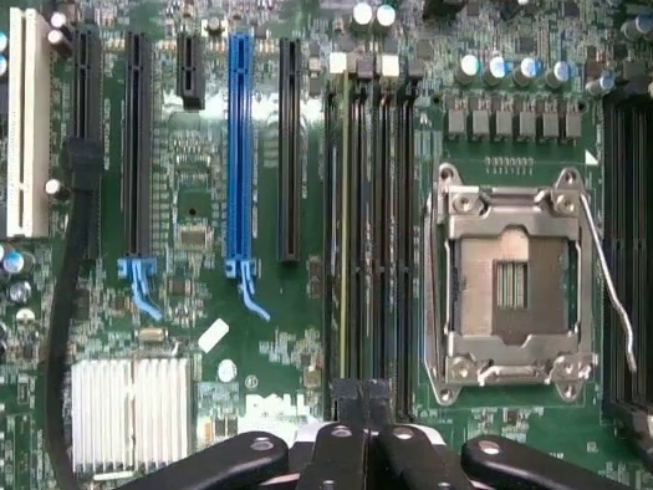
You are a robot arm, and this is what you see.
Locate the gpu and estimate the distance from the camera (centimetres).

not in the image

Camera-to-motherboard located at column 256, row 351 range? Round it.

20 centimeters

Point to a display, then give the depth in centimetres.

display not found

